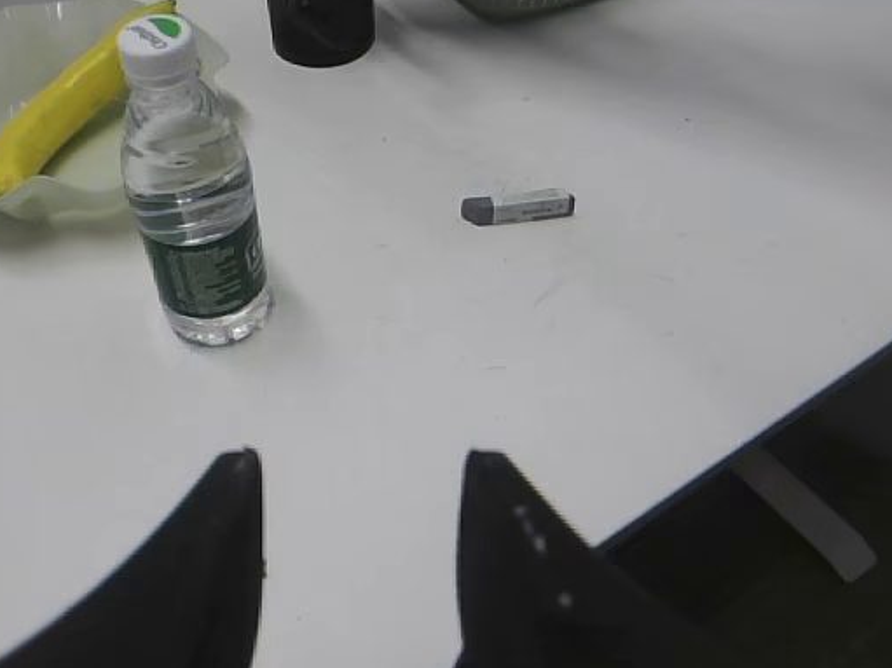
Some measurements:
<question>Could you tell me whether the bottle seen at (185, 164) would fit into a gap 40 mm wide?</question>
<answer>no</answer>
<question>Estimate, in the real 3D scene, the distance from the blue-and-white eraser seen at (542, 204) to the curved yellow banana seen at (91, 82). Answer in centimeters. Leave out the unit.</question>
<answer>29.1</answer>
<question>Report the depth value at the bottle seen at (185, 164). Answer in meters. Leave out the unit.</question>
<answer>0.369</answer>
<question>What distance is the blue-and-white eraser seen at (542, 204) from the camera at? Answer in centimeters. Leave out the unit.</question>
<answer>49.9</answer>
